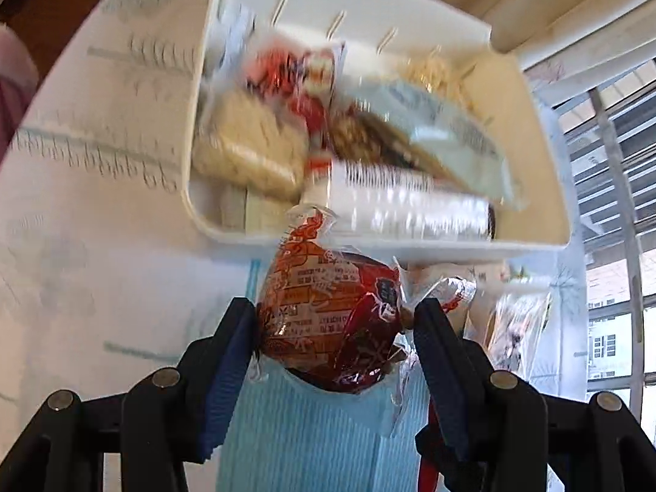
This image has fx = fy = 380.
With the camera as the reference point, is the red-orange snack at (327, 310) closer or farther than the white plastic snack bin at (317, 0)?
closer

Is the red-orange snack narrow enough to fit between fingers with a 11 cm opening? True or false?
true

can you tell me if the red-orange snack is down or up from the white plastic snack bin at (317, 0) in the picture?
down

